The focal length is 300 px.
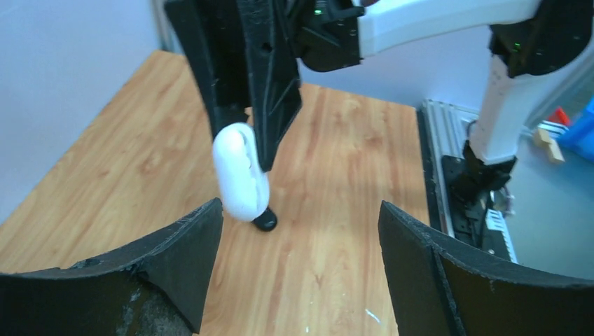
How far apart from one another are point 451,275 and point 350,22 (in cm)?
27.3

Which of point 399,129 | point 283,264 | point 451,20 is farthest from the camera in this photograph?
point 399,129

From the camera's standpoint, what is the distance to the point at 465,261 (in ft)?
0.26

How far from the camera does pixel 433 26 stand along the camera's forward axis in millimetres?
310

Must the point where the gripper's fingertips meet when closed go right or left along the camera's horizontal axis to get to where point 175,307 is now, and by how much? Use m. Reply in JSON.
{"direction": "left", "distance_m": 0.037}

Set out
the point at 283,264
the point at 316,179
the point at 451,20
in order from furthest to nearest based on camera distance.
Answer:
1. the point at 316,179
2. the point at 283,264
3. the point at 451,20

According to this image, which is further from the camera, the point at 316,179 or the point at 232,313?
the point at 316,179

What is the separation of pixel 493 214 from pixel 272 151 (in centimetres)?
59.8

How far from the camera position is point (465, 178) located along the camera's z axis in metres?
0.60

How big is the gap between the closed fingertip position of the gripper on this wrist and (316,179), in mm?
465

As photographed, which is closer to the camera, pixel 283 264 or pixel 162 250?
pixel 162 250

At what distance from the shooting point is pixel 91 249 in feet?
1.52

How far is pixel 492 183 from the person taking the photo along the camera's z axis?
0.55 m

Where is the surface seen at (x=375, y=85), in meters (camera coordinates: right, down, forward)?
(0.199, -0.234, 0.822)

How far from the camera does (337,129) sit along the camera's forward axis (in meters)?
0.71

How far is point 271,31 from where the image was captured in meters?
0.20

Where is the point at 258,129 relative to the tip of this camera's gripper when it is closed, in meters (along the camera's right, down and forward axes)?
(-0.028, -0.046, 0.055)

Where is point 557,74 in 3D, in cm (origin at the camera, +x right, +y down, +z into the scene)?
(60.3, -22.8, 70.7)

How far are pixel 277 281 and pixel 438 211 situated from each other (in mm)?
360

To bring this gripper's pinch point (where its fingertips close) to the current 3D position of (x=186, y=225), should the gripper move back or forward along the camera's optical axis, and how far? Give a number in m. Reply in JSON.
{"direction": "back", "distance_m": 0.044}

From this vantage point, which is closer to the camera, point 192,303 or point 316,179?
point 192,303

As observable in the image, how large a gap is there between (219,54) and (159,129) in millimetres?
470

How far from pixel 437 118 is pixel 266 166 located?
71.6cm

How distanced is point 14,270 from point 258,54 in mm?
493

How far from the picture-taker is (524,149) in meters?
0.77

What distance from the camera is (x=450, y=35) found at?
2.304 feet

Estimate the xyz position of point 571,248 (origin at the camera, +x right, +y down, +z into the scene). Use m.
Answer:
(0.546, 0.157, 0.607)
